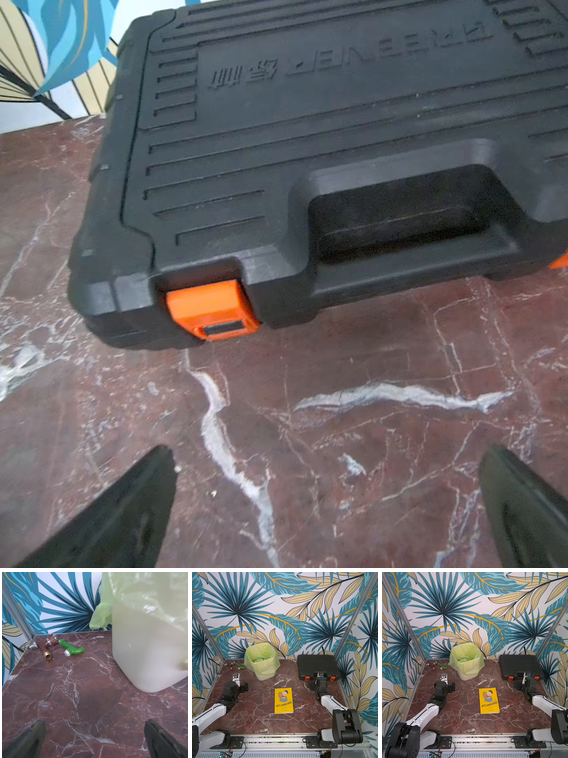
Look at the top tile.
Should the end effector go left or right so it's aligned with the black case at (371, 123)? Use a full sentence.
To reach the black case at (371, 123), the hand has to go right.
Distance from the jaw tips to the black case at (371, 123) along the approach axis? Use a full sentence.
The approach depth from the fingertips to the black case at (371, 123) is about 15.1 cm.
